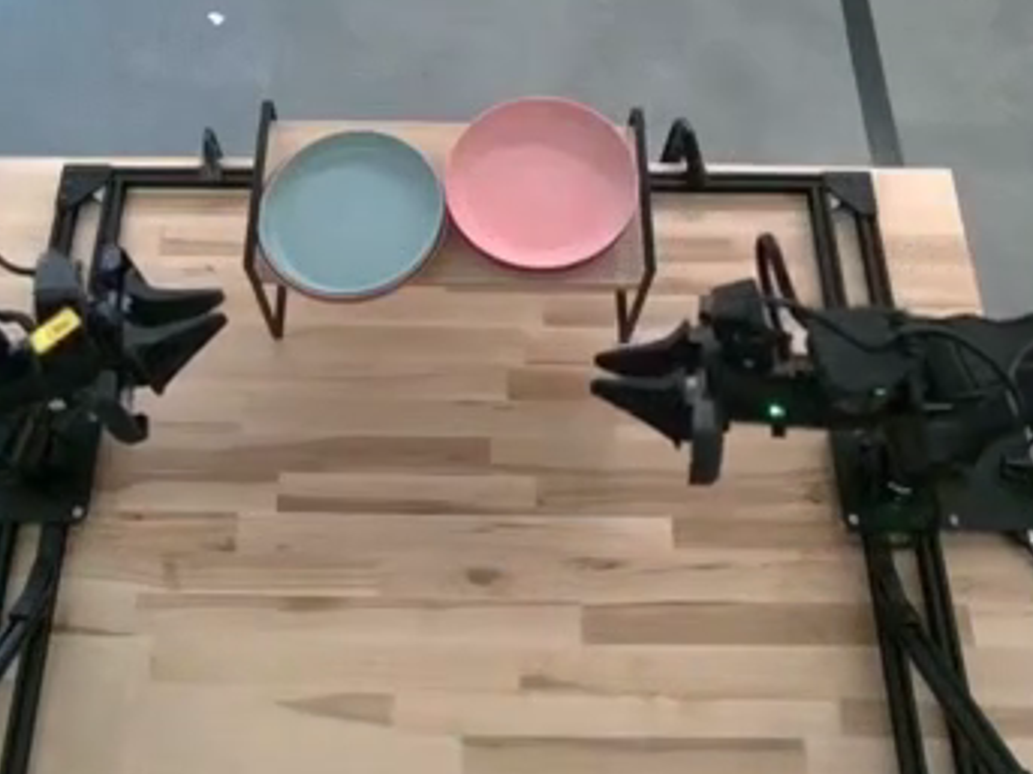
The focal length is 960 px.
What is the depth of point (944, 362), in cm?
68.5
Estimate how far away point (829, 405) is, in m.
0.688
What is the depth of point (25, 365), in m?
0.736
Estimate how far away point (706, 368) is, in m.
0.740
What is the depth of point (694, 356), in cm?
75.5
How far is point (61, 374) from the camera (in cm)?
73.8
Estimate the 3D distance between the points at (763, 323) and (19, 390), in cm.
55.6
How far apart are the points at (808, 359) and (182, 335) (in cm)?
47.0
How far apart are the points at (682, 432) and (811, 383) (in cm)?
9.8
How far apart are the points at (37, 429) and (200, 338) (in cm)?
28.3
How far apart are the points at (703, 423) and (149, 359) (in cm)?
41.7
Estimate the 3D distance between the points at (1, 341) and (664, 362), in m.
0.507
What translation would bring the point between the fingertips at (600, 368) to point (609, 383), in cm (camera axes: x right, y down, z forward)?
0.3, 1.1, -2.1
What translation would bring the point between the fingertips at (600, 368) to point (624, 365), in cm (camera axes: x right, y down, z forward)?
2.1, -0.2, 1.1
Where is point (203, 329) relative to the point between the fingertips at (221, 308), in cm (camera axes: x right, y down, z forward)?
-1.1, 1.7, -1.5
